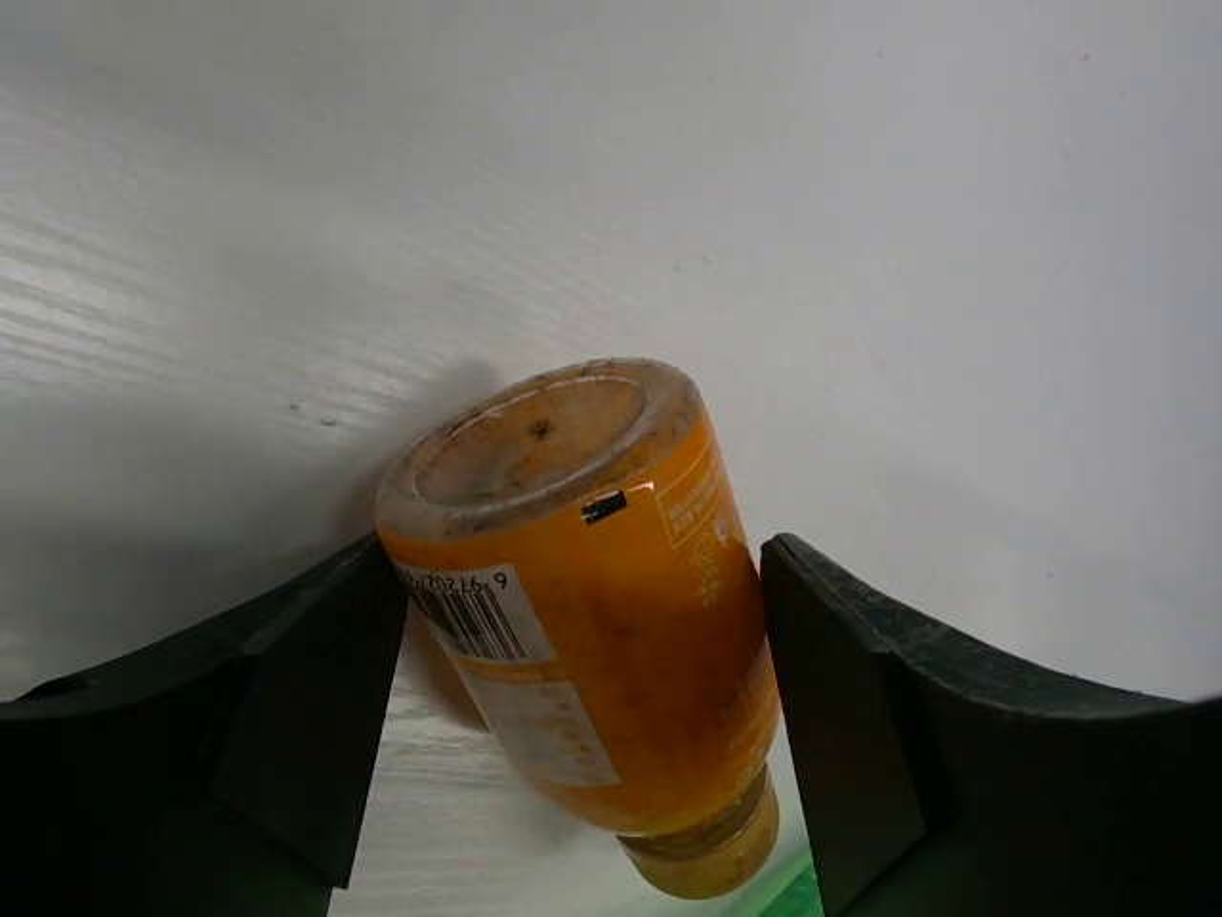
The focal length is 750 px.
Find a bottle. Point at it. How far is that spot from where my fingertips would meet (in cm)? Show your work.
Where the fingertips would meet: pixel (587, 550), depth ≈ 14.9 cm
Bottle: pixel (562, 530), depth ≈ 10.9 cm
Ahead = object depth - fingertip depth = 10.9 - 14.9 = -4.0 cm
Right of the fingertips ≈ -0.2 cm
Down from the fingertips ≈ -0.7 cm
Total distance = √(ahead² + right² + down²) = √((-4.0)² + (-0.2)² + (-0.7)²) = 4.1 cm
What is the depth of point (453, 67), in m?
0.166
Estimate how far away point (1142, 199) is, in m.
0.404
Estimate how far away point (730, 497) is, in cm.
13.3
